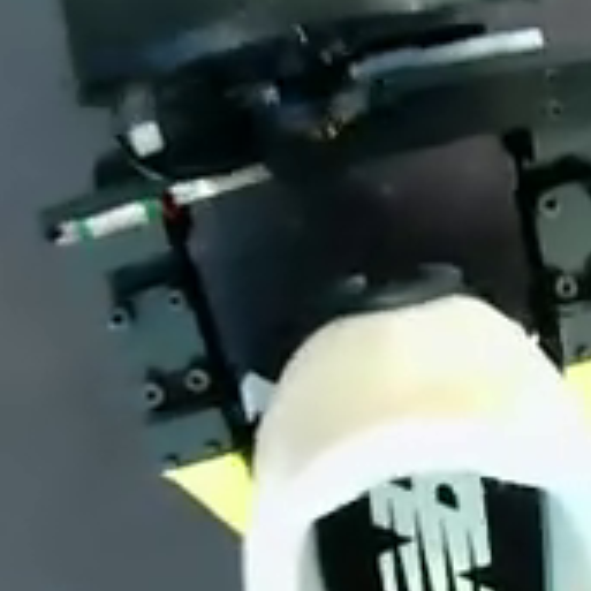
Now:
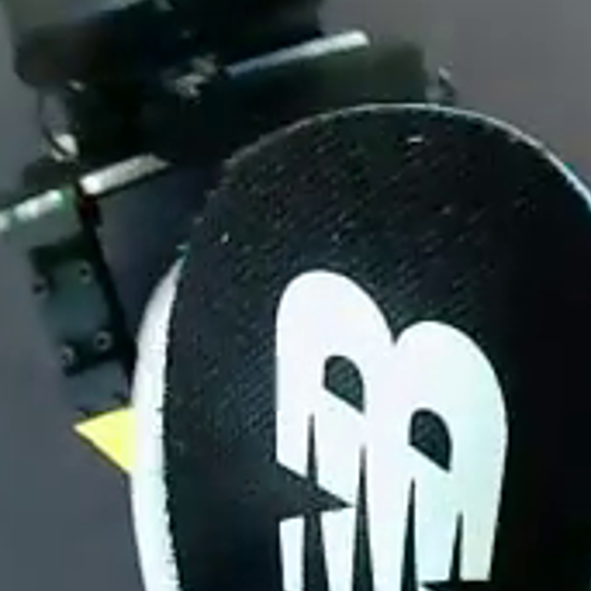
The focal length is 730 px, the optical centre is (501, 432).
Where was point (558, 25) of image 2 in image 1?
out of view
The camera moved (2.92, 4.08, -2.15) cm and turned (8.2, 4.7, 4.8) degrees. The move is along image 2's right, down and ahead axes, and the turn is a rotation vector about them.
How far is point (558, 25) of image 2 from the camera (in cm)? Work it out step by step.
Match in image 1: out of view, so can't triangulate
Depth by eye: about 26.7 cm
